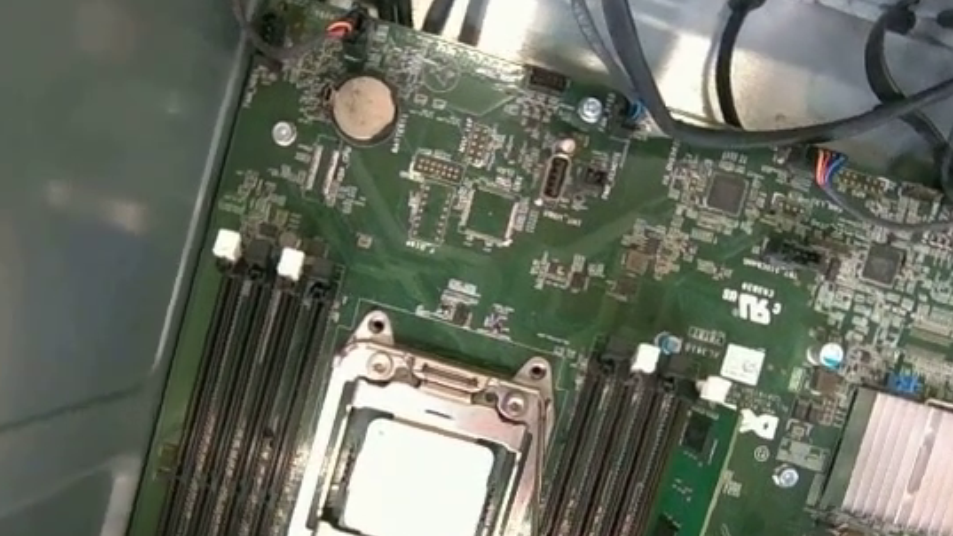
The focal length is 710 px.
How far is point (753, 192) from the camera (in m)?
0.235
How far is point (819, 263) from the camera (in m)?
0.227
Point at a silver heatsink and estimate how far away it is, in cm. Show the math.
Position in the image: (911, 467)
Opposite edges: (892, 525), (928, 405)
Size in the image = √((928 - 892)² + (525 - 405)²) = 125 px
True size ≈ 4.2 cm
Distance from the camera = focal length · true size / size in the image = 710 · 4.2 / 125 = 23.9 cm
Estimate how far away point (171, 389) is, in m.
0.235
